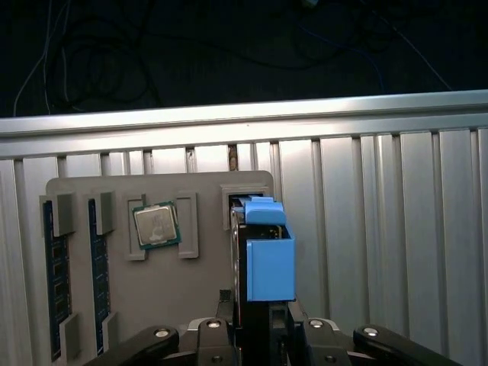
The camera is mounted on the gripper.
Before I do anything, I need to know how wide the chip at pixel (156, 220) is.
0.036 m.
